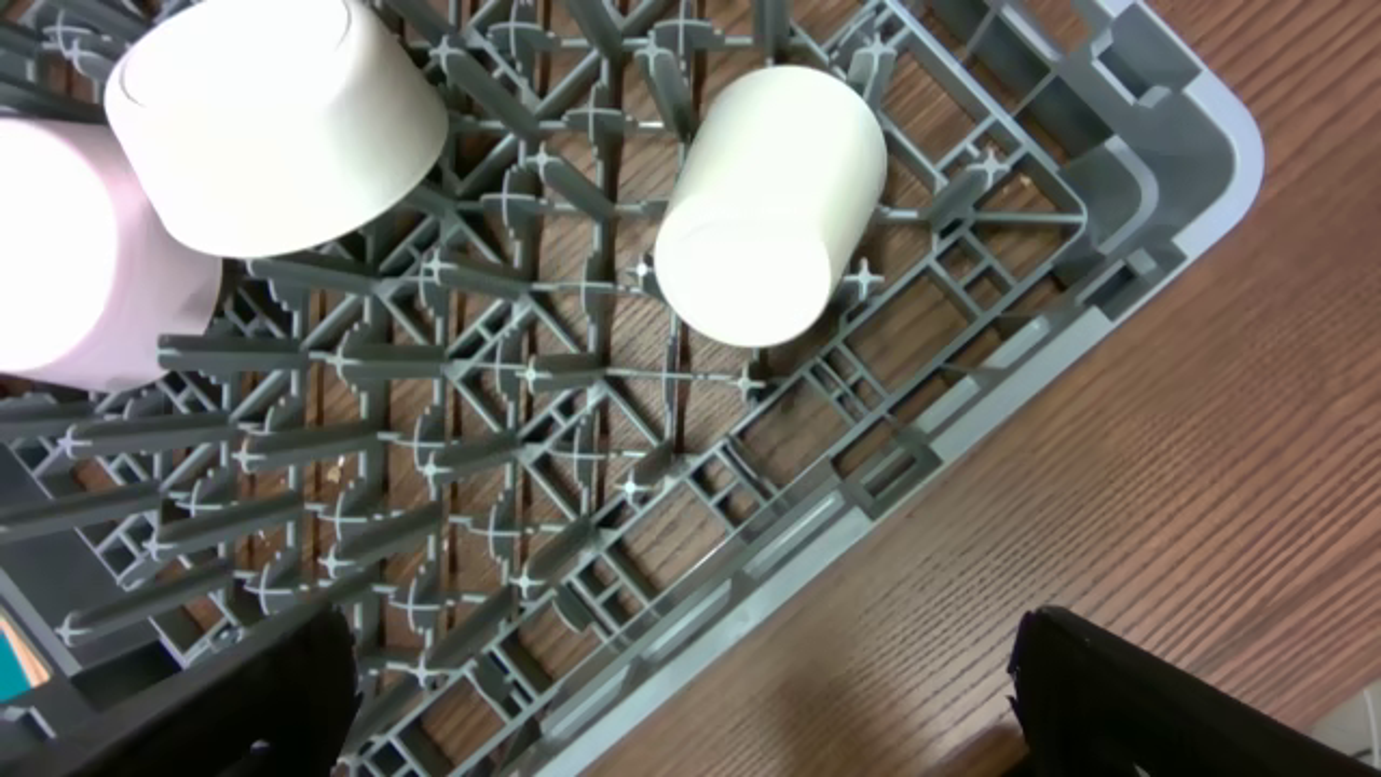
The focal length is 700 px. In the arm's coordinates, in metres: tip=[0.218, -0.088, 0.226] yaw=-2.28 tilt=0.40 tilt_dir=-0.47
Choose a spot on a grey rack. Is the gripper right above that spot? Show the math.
Grey rack: at (564, 538)
Spot straight below the gripper: (735, 441)
Error right in the image ≈ -0.070 m
Error up in the image ≈ -0.038 m
Image right, in the arm's axes = (cos(yaw), sin(yaw)) = (cos(-2.28), sin(-2.28)) = (-0.651, -0.759)
Image up, in the arm's axes = (-sin(yaw), cos(yaw)) = (0.759, -0.651)
Move = error right × image right + error up × image up = -0.070 × (-0.651, -0.759) + (-0.038) × (0.759, -0.651) = (0.017, 0.078) m
Target = tip + move = (0.218, -0.088) + (0.017, 0.078) = (0.235, -0.010) m
Length of the move = √(0.017² + 0.078²) = 0.080 m
Lined up (within 0.02 m)? 0.080 ≥ 0.02, so no
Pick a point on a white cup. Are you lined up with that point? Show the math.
White cup: at (275, 108)
Spot straight below the gripper: (735, 441)
Error right in the image ≈ -0.156 m
Error up in the image ≈ 0.122 m
Image right, in the arm's axes = (cos(yaw), sin(yaw)) = (cos(-2.28), sin(-2.28)) = (-0.651, -0.759)
Image up, in the arm's axes = (-sin(yaw), cos(yaw)) = (0.759, -0.651)
Move = error right × image right + error up × image up = -0.156 × (-0.651, -0.759) + 0.122 × (0.759, -0.651) = (0.194, 0.039) m
Target = tip + move = (0.218, -0.088) + (0.194, 0.039) = (0.412, -0.049) m
Length of the move = √(0.194² + 0.039²) = 0.198 m
Lined up (within 0.02 m)? 0.198 ≥ 0.02, so no
